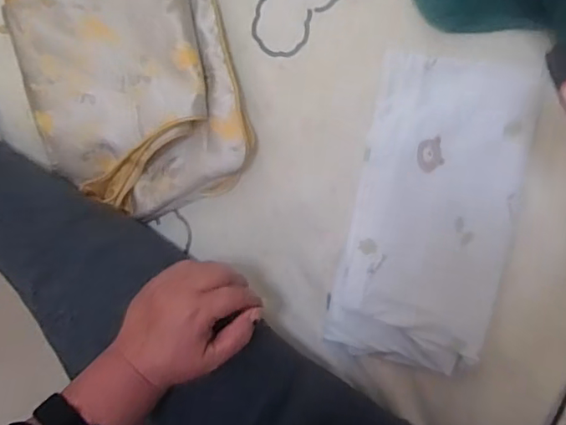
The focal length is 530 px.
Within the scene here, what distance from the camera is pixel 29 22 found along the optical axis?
575mm

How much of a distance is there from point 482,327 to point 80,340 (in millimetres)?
379

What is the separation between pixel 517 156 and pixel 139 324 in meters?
0.376

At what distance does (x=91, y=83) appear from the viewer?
573 millimetres

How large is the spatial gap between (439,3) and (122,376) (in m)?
0.443

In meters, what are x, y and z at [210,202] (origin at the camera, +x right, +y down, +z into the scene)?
(-0.079, -0.011, 0.585)

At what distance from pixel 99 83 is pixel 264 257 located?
0.251 m

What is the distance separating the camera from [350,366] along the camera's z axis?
1.796 feet

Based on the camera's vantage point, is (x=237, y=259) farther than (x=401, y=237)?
Yes

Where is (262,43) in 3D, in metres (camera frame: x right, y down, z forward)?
(-0.021, -0.180, 0.573)

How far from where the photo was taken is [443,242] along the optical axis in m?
0.507

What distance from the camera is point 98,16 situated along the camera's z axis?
0.567m

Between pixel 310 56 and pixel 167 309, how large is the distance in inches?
11.96

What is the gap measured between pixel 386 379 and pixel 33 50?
50.6 cm

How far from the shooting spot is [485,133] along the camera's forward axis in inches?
19.87

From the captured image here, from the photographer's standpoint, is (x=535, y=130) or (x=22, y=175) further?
(x=22, y=175)

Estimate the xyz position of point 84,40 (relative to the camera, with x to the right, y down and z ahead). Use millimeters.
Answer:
(-207, -180, 571)

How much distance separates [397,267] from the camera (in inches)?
19.94

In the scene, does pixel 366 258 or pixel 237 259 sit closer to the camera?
pixel 366 258

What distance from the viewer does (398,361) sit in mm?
537

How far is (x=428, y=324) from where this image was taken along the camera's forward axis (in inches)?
19.69
